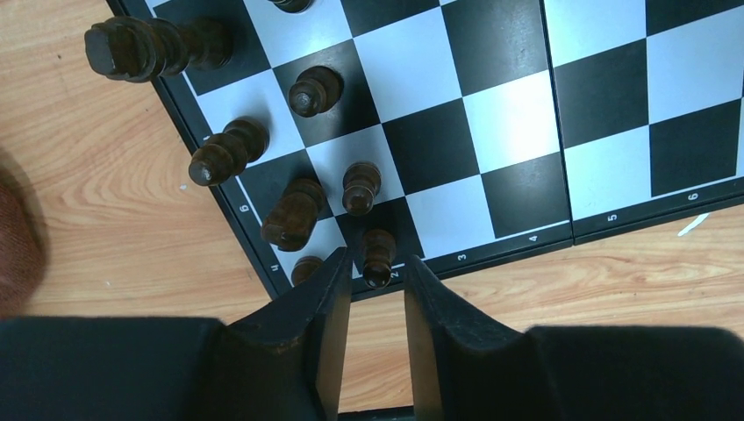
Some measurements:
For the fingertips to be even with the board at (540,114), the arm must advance 1.5 inches.
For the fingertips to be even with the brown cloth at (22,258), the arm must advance 0.6 inches.
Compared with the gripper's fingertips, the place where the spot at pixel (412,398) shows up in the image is lower.
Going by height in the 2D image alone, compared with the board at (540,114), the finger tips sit lower.
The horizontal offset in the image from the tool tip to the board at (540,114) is 2.4 inches to the right.
